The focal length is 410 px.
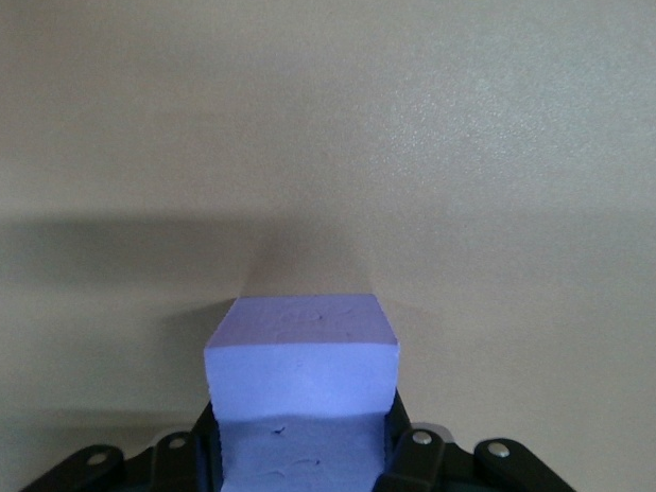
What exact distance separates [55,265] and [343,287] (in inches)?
4.82

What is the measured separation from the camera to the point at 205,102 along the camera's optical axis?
16.6 centimetres

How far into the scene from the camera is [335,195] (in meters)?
0.172

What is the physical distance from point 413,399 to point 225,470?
96 millimetres

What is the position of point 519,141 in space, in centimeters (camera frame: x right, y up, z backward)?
(8.1, 4.4, -17.1)

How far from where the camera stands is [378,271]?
0.178 m

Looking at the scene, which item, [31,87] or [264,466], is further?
[31,87]

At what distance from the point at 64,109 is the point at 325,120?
0.343ft

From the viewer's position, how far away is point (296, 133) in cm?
16.8

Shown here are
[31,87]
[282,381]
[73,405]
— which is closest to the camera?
[282,381]

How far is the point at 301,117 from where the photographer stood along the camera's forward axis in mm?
167

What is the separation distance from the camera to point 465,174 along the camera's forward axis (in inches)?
6.79

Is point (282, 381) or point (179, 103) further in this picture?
point (179, 103)

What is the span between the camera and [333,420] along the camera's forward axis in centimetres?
12.3

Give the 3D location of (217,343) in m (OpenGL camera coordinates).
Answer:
(-0.033, -0.029, -0.122)

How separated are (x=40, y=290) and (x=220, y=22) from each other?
0.134 metres

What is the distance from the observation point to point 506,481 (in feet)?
0.305

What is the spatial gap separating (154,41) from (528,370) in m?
0.214

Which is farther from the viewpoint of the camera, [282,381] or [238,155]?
[238,155]

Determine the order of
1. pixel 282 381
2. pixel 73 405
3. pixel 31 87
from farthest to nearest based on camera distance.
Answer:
1. pixel 73 405
2. pixel 31 87
3. pixel 282 381

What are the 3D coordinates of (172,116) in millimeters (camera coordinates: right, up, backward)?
(-63, 52, -166)

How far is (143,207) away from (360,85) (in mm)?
102

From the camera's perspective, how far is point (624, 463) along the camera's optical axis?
19.7cm
